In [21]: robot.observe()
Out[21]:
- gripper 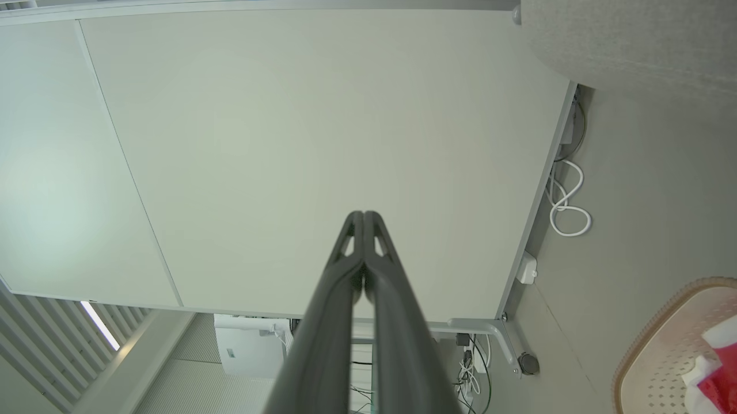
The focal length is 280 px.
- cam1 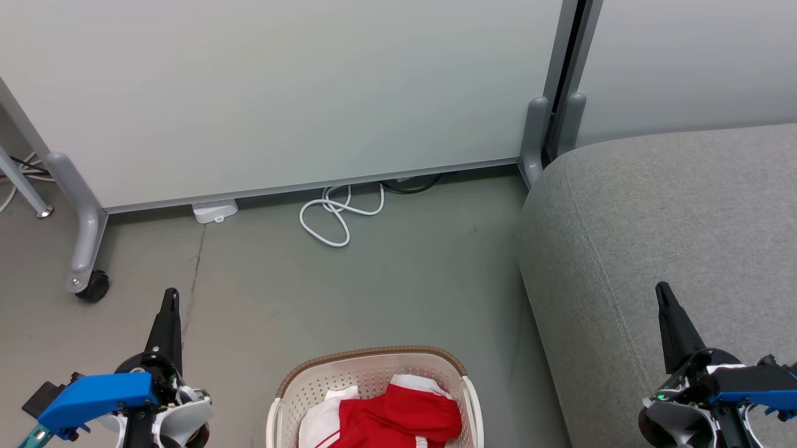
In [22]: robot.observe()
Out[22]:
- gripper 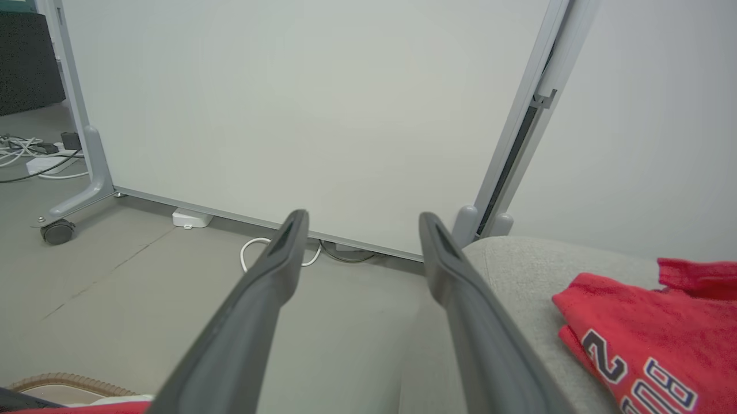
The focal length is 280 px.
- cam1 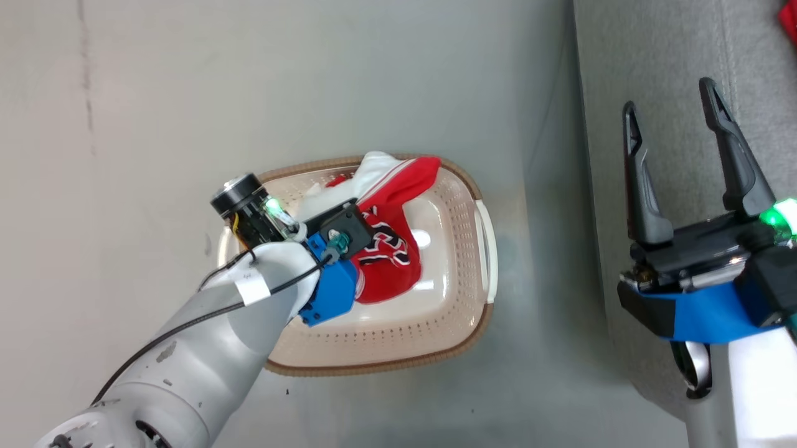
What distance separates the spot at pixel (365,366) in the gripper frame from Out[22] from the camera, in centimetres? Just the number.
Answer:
52
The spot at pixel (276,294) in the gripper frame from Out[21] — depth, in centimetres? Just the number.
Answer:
100
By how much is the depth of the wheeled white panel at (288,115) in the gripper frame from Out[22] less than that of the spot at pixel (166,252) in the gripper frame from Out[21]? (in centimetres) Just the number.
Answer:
33
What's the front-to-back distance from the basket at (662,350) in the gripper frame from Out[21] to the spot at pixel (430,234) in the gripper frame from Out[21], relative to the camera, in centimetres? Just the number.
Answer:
49
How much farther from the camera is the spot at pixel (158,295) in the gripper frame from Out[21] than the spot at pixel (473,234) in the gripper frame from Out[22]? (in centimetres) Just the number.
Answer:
39
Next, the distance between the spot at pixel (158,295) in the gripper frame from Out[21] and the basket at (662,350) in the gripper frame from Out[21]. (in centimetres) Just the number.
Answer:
138
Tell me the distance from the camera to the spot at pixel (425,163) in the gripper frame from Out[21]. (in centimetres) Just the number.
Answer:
74
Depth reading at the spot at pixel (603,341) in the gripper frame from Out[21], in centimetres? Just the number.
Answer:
62
